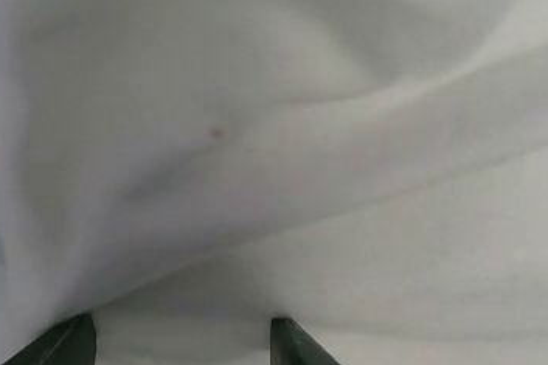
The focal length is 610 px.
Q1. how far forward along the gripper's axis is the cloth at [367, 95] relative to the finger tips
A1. Roughly 0.019 metres.

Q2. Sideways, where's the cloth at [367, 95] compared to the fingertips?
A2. Right 0.039 metres.

